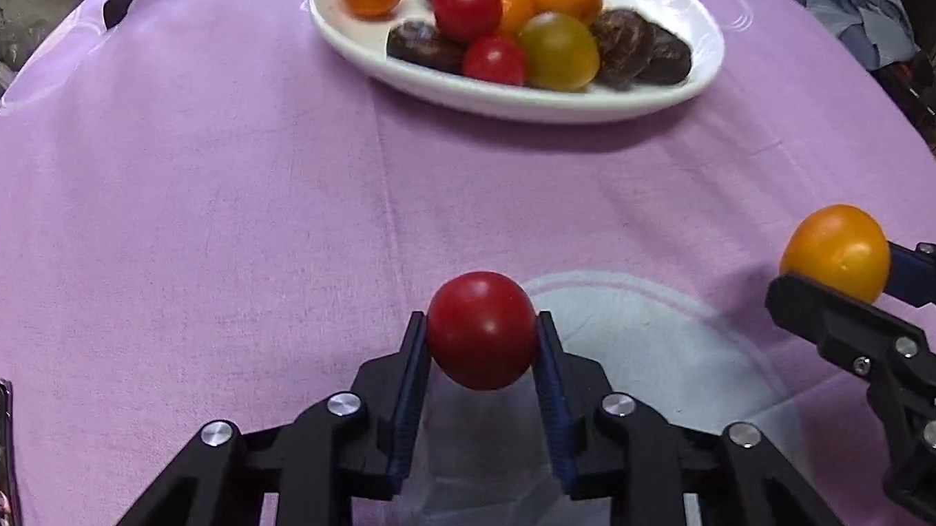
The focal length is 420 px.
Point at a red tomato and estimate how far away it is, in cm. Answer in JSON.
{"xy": [481, 330], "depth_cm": 10.5}
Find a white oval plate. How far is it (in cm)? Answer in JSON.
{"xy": [692, 9], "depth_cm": 23.9}
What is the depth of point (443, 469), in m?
0.112
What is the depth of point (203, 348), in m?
0.123
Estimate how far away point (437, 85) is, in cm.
15.7
